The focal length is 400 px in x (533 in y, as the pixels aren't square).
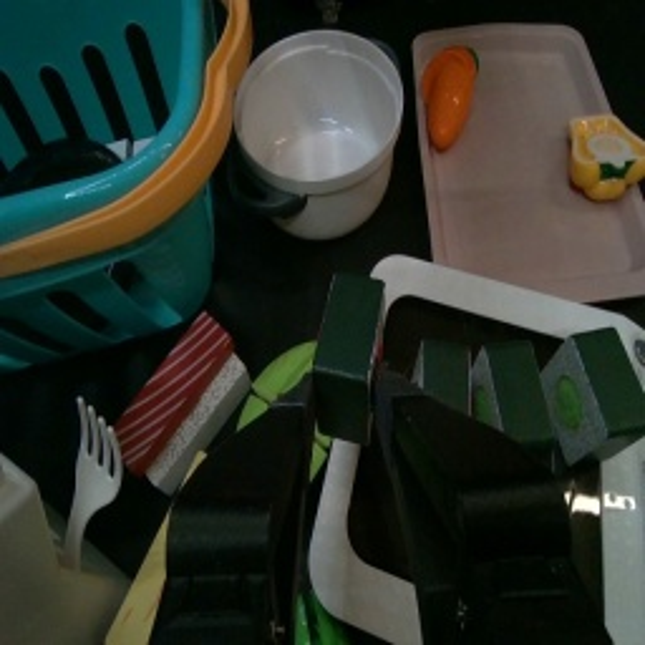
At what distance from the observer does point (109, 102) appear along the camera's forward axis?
291 mm

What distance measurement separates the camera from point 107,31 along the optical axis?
264 mm

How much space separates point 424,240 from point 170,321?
180mm

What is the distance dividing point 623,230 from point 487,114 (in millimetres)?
119

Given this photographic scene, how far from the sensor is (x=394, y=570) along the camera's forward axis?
0.623 feet

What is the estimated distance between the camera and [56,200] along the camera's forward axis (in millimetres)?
149

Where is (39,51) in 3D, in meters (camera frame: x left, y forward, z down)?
(0.194, 0.267, -0.140)

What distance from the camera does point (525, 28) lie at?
340mm

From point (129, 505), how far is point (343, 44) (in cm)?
27.5

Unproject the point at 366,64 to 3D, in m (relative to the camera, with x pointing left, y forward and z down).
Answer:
(-0.032, 0.288, -0.144)

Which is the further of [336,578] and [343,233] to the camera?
[343,233]

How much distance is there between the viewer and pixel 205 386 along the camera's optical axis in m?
0.229

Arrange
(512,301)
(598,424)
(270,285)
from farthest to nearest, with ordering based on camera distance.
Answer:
(270,285)
(512,301)
(598,424)

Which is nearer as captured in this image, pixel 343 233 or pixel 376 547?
pixel 376 547

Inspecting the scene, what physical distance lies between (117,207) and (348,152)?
0.202m

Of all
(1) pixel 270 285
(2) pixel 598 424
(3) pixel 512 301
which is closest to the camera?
(2) pixel 598 424

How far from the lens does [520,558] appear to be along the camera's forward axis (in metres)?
0.070

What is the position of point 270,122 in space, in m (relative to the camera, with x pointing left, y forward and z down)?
(0.040, 0.300, -0.116)

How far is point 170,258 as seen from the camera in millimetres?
212

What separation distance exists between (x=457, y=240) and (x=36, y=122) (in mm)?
315

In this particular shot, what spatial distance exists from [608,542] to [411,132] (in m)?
0.247

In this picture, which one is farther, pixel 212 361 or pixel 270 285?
pixel 270 285

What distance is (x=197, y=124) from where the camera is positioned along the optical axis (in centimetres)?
16.4
